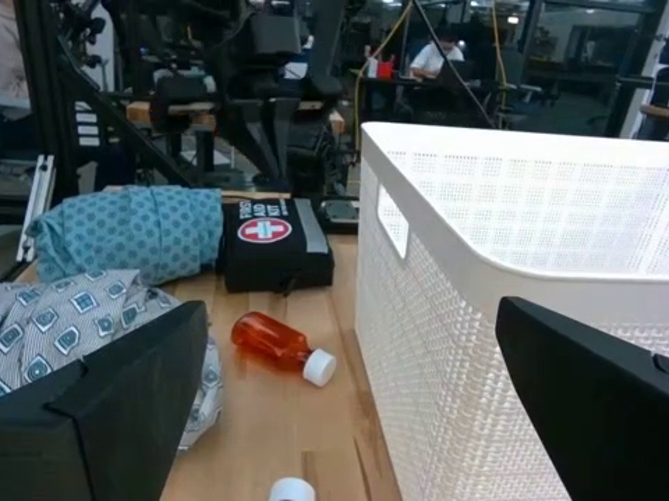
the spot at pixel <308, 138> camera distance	25 in
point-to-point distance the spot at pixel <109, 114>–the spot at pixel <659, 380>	26 in
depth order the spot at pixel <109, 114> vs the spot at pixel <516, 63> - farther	The spot at pixel <516, 63>
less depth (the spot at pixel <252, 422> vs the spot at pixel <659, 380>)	The spot at pixel <659, 380>
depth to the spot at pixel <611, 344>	3 in
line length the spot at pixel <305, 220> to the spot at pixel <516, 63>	181 in
